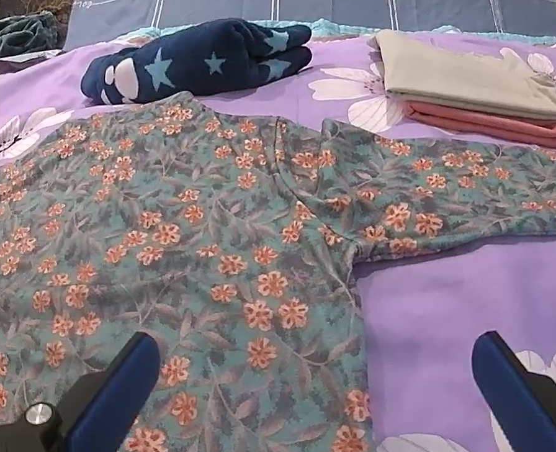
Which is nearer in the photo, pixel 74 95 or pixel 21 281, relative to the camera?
pixel 21 281

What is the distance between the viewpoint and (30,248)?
277 millimetres

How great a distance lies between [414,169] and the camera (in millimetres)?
308

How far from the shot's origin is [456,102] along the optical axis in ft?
1.129

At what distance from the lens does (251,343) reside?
21.3 centimetres

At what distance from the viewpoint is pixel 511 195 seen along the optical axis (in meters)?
0.272

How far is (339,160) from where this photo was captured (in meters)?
0.307

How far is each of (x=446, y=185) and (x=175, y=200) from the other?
0.224 m

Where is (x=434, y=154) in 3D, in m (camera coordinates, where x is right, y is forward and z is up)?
(0.139, 0.315, 0.064)

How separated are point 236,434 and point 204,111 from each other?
0.319 metres

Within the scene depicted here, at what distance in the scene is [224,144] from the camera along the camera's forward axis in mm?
358

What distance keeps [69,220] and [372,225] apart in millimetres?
254

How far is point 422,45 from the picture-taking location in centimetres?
43.0

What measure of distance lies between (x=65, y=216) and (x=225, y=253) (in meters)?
0.166

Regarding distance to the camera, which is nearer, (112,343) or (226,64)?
(112,343)

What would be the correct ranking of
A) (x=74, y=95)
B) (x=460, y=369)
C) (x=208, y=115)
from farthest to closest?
(x=74, y=95) → (x=208, y=115) → (x=460, y=369)

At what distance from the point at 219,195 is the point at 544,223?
25.8 cm

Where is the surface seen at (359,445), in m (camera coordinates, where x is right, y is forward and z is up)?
(0.037, 0.160, -0.107)

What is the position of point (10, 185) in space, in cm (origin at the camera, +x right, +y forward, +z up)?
(-30.4, 35.0, 4.4)

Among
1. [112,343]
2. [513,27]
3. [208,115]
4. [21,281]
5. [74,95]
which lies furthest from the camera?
[513,27]

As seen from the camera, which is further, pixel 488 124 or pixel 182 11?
pixel 182 11

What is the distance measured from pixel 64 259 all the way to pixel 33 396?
0.114m

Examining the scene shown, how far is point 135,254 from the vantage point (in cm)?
27.0
